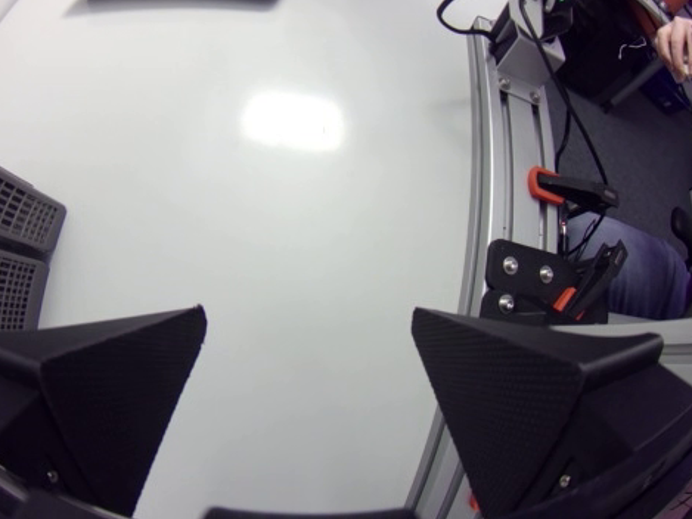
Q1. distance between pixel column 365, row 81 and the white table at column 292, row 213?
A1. 15.6cm

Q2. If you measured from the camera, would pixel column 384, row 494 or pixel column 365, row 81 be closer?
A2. Pixel column 384, row 494

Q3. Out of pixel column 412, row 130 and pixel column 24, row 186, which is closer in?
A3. Pixel column 24, row 186

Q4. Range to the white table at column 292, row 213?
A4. 27.3cm

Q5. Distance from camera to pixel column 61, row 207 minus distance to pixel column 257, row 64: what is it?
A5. -5.8cm

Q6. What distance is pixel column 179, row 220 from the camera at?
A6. 25.9cm

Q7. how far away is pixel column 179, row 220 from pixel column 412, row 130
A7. 23.0cm

